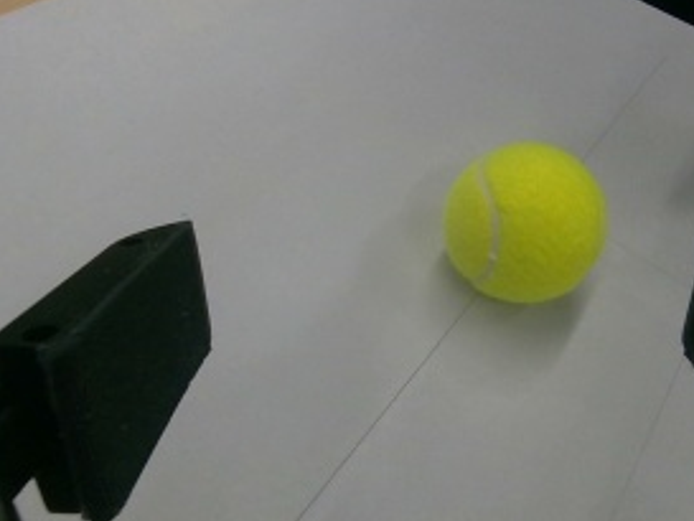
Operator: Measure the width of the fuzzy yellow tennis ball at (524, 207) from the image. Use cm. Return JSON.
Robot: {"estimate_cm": 6.2}
